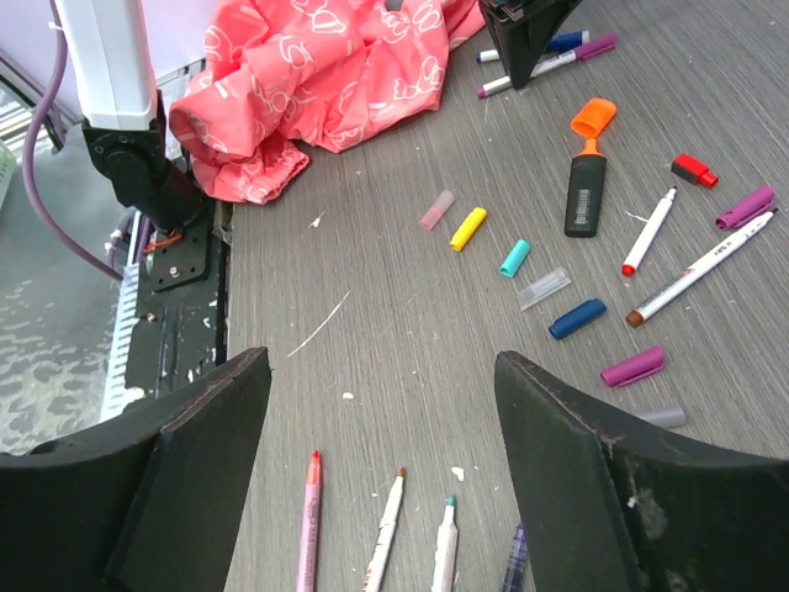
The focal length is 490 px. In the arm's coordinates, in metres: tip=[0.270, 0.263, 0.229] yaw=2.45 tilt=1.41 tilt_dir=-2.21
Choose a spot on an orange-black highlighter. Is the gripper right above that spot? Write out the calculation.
Orange-black highlighter: at (587, 169)
Spot straight below the gripper: (472, 483)
Gap right in the image ≈ 0.117 m
Gap up in the image ≈ 0.235 m
Image right, in the arm's axes = (cos(yaw), sin(yaw)) = (cos(2.45), sin(2.45)) = (-0.770, 0.638)
Image up, in the arm's axes = (-sin(yaw), cos(yaw)) = (-0.638, -0.770)
Move = gap right × image right + gap up × image up = 0.117 × (-0.770, 0.638) + 0.235 × (-0.638, -0.770) = (-0.240, -0.106) m
Target = tip + move = (0.270, 0.263) + (-0.240, -0.106) = (0.030, 0.157) m
Length of the move = √((-0.240)² + (-0.106)²) = 0.262 m
Lined up (within 0.02 m)? 0.262 ≥ 0.02, so no
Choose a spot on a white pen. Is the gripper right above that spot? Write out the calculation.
White pen: at (647, 234)
Spot straight below the gripper: (472, 483)
Gap right in the image ≈ 0.148 m
Gap up in the image ≈ 0.168 m
Image right, in the arm's axes = (cos(yaw), sin(yaw)) = (cos(2.45), sin(2.45)) = (-0.770, 0.638)
Image up, in the arm's axes = (-sin(yaw), cos(yaw)) = (-0.638, -0.770)
Move = gap right × image right + gap up × image up = 0.148 × (-0.770, 0.638) + 0.168 × (-0.638, -0.770) = (-0.221, -0.035) m
Target = tip + move = (0.270, 0.263) + (-0.221, -0.035) = (0.049, 0.228) m
Length of the move = √((-0.221)² + (-0.035)²) = 0.224 m
Lined up (within 0.02 m)? 0.224 ≥ 0.02, so no
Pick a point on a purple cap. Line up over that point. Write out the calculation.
Purple cap: at (645, 364)
Spot straight below the gripper: (472, 483)
Gap right in the image ≈ 0.122 m
Gap up in the image ≈ 0.066 m
Image right, in the arm's axes = (cos(yaw), sin(yaw)) = (cos(2.45), sin(2.45)) = (-0.770, 0.638)
Image up, in the arm's axes = (-sin(yaw), cos(yaw)) = (-0.638, -0.770)
Move = gap right × image right + gap up × image up = 0.122 × (-0.770, 0.638) + 0.066 × (-0.638, -0.770) = (-0.136, 0.027) m
Target = tip + move = (0.270, 0.263) + (-0.136, 0.027) = (0.134, 0.290) m
Length of the move = √((-0.136)² + 0.027²) = 0.139 m
Already lined up (within 0.02 m)? 0.139 ≥ 0.02, so no
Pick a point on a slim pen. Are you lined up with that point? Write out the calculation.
Slim pen: at (308, 551)
Spot straight below the gripper: (472, 483)
Gap right in the image ≈ -0.117 m
Gap up in the image ≈ -0.041 m
Image right, in the arm's axes = (cos(yaw), sin(yaw)) = (cos(2.45), sin(2.45)) = (-0.770, 0.638)
Image up, in the arm's axes = (-sin(yaw), cos(yaw)) = (-0.638, -0.770)
Move = gap right × image right + gap up × image up = -0.117 × (-0.770, 0.638) + (-0.041) × (-0.638, -0.770) = (0.116, -0.043) m
Target = tip + move = (0.270, 0.263) + (0.116, -0.043) = (0.386, 0.220) m
Length of the move = √(0.116² + (-0.043)²) = 0.124 m
Lined up (within 0.02 m)? 0.124 ≥ 0.02, so no
